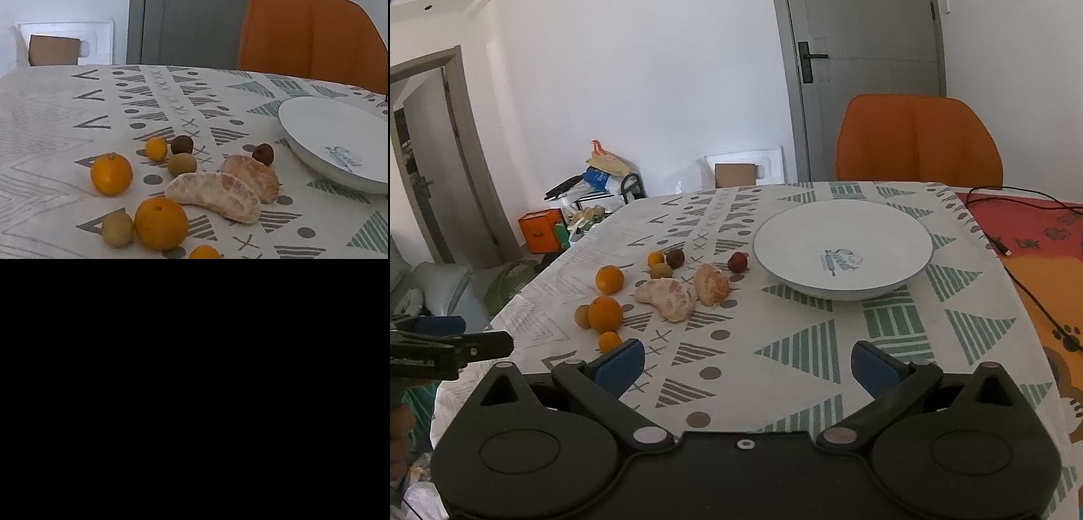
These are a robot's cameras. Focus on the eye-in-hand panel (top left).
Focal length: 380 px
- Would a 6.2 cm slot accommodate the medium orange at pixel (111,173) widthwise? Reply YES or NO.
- YES.
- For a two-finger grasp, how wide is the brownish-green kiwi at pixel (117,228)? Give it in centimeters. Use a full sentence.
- Measured across, the brownish-green kiwi at pixel (117,228) comes to 2.8 cm.
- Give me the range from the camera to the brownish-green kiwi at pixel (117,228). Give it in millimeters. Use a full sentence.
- The brownish-green kiwi at pixel (117,228) sits 287 mm from the camera.
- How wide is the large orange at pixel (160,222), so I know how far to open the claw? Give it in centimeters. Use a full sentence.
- A gripper closing on the large orange at pixel (160,222) needs an opening of about 4.2 cm.
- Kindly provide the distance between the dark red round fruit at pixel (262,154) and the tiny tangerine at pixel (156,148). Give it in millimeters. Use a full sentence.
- The distance of the dark red round fruit at pixel (262,154) from the tiny tangerine at pixel (156,148) is about 118 mm.
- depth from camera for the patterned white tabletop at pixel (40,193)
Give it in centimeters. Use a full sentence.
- The depth of the patterned white tabletop at pixel (40,193) is 33.7 cm.
